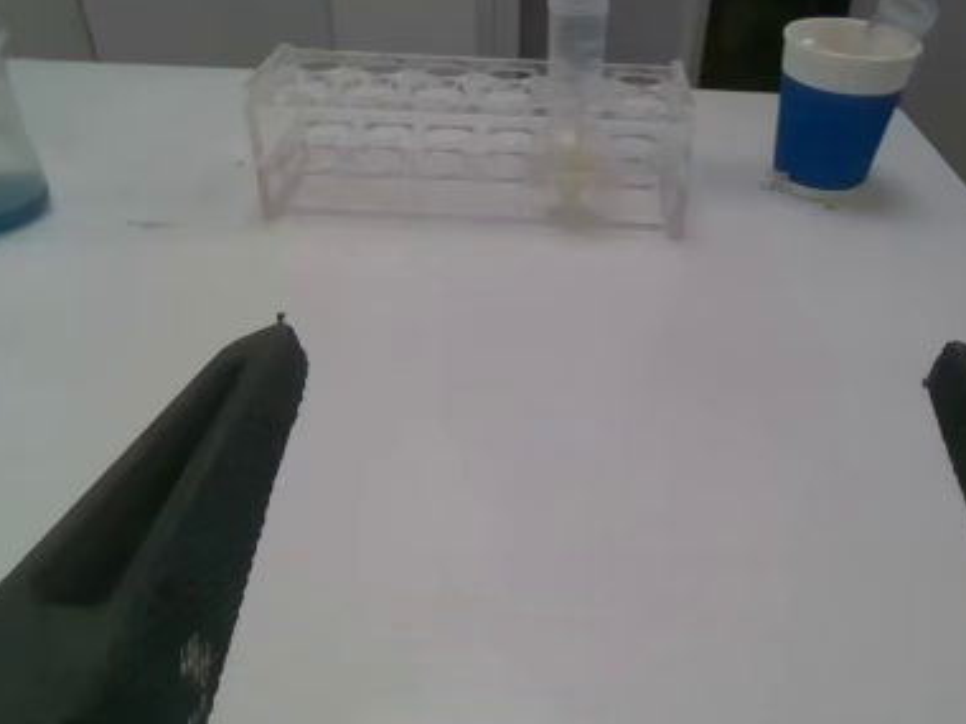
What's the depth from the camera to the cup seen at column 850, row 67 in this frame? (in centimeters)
45.3cm.
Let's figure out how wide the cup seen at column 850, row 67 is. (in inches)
2.4in.
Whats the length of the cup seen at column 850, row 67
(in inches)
4.1in.
